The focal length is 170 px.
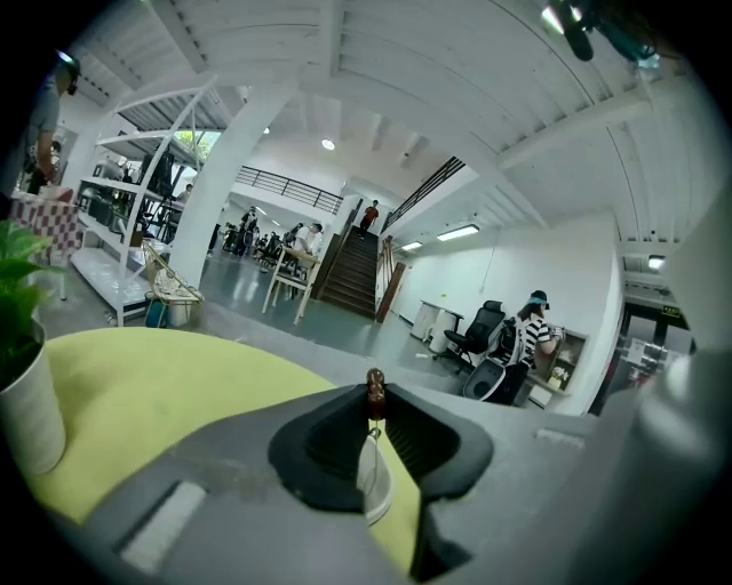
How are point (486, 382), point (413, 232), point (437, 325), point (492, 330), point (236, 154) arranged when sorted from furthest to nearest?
point (413, 232) > point (437, 325) > point (492, 330) > point (486, 382) > point (236, 154)

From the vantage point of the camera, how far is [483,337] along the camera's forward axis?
198.9 cm

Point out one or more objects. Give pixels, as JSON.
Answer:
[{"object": "white cup", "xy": [373, 479]}]

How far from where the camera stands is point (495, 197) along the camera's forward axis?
1.94 metres

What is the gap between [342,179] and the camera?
5.40 metres

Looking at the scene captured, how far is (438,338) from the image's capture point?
2612 mm

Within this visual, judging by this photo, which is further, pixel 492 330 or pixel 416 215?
pixel 416 215

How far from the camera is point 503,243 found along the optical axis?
7.759 feet

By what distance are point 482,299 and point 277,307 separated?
2986mm

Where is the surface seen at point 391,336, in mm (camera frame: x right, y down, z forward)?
(368, 664, 2612)

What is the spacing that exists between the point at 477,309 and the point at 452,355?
2.856 ft

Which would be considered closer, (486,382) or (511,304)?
(486,382)

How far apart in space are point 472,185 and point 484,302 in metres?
1.74

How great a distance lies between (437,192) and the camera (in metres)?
2.52

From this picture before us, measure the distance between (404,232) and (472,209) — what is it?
190.8 centimetres

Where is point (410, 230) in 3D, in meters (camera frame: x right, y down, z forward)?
(1.004, -1.524, 3.920)

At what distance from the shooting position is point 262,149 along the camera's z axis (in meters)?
4.62

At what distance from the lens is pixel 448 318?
2.53m
